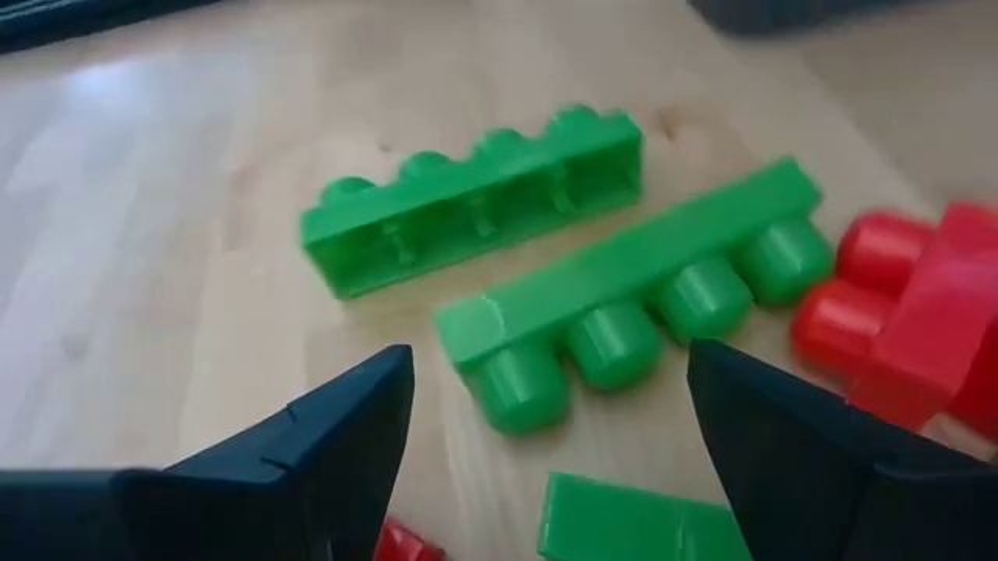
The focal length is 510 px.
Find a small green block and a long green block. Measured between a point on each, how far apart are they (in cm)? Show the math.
Small green block: at (608, 522), depth ≈ 11.4 cm
Long green block: at (459, 208), depth ≈ 18.2 cm
Difference across the image ≈ 9.1 cm
Depth difference = 18.2 - 11.4 = 6.8 cm
Distance = √(difference across the image² + depth difference²) = √(9.1² + 6.8²) = 11.4 cm
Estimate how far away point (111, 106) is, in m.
0.30
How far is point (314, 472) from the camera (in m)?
0.06
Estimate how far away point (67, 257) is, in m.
0.23
